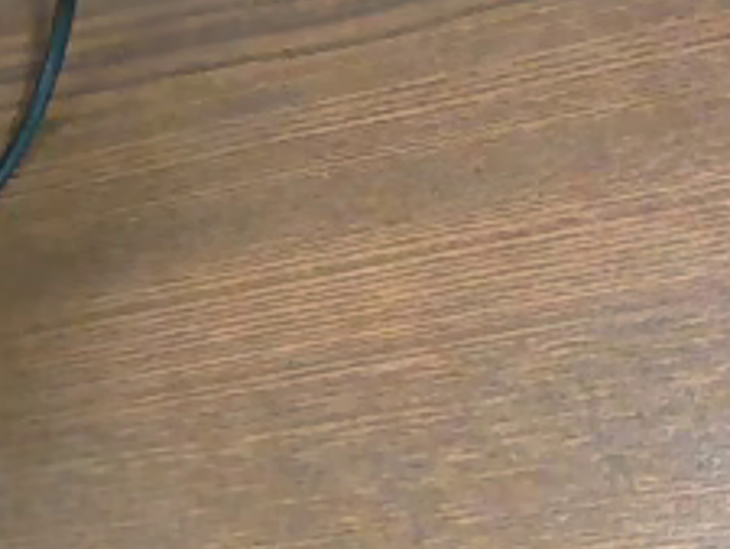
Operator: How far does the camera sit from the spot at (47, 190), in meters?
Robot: 0.338 meters
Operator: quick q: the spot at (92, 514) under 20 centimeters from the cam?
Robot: no
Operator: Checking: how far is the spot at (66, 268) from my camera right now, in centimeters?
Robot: 33.1 centimeters
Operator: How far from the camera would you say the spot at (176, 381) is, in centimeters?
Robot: 31.8 centimeters
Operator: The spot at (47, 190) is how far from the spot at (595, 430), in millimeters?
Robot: 187 millimeters
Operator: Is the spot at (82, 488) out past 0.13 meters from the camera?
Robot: yes
